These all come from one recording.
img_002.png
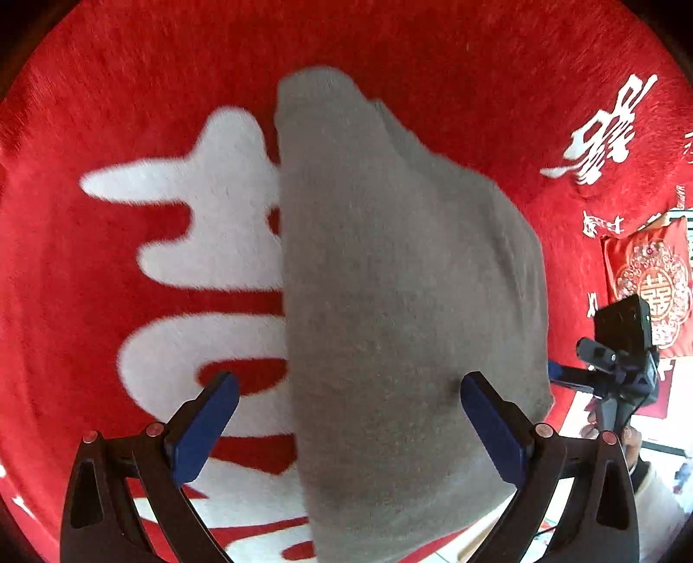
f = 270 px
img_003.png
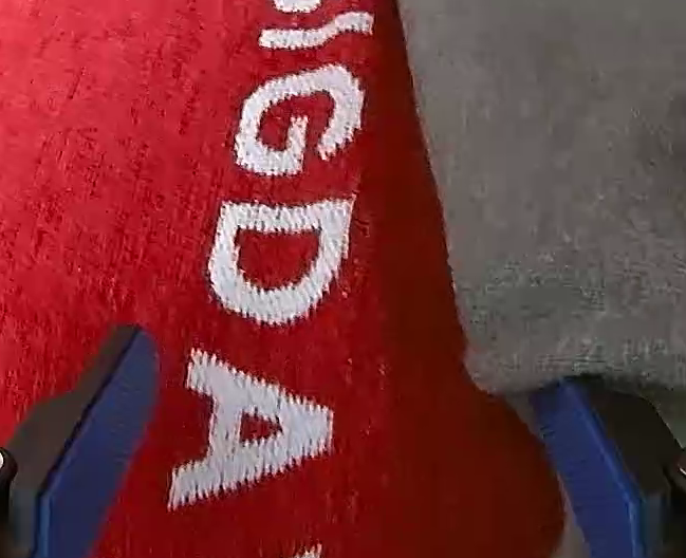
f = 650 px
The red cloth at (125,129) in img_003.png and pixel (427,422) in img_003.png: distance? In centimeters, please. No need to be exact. About 10 cm
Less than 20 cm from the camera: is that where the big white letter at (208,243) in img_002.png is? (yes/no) Yes
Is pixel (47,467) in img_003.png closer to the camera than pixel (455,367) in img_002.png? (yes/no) Yes
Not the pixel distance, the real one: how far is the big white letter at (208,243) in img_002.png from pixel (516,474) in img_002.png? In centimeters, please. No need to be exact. About 15 cm
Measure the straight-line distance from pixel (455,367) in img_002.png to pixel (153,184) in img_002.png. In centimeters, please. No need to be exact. About 17 cm
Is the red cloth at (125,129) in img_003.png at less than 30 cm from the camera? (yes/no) Yes
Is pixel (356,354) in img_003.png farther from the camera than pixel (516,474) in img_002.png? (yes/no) Yes
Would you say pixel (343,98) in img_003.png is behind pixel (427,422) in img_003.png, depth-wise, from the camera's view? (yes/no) Yes
